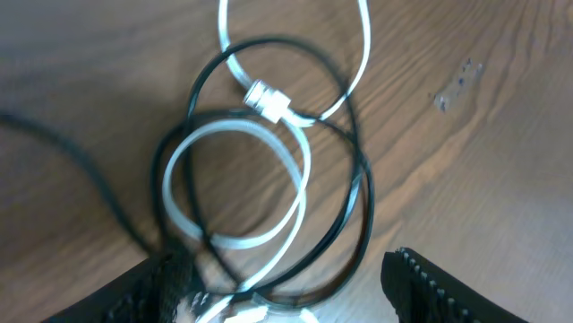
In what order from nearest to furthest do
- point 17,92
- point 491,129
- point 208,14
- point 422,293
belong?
point 422,293, point 17,92, point 208,14, point 491,129

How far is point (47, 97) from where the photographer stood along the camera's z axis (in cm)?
15.7

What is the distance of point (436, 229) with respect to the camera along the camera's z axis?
0.222 meters

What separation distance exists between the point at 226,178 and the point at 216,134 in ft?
0.096

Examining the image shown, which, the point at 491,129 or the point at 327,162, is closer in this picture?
the point at 327,162

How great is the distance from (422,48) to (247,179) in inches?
7.91

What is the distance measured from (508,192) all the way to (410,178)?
107mm

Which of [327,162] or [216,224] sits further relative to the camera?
[327,162]

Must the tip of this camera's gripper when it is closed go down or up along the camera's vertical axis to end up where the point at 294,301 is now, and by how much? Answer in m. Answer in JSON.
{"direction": "down", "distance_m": 0.050}

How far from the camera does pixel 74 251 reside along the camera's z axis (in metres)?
0.146

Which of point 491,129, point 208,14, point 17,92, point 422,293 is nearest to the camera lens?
point 422,293

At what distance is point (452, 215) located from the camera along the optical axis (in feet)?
0.753

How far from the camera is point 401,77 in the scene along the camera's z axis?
0.802 ft

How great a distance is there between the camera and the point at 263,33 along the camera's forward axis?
211 millimetres

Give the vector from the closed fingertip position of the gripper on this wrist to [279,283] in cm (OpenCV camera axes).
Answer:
(-0.4, 4.0, 8.0)

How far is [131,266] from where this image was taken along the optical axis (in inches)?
6.01

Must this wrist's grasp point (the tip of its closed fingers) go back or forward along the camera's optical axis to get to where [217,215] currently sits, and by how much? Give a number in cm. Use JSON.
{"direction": "forward", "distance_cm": 7.7}

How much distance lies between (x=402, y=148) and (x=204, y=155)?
149 millimetres

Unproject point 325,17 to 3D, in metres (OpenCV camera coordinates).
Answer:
(0.030, -0.116, 0.233)

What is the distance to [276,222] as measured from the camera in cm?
18.3

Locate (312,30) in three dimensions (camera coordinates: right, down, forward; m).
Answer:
(0.018, -0.102, 0.225)

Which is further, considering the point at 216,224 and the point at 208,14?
the point at 208,14

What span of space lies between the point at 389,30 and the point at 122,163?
233 millimetres

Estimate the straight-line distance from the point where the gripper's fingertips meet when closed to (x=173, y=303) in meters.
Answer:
0.040

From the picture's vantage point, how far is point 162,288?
8.4cm

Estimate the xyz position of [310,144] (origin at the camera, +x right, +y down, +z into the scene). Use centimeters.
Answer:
(1.5, -1.2, 20.3)

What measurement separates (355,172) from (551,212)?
8.19 inches
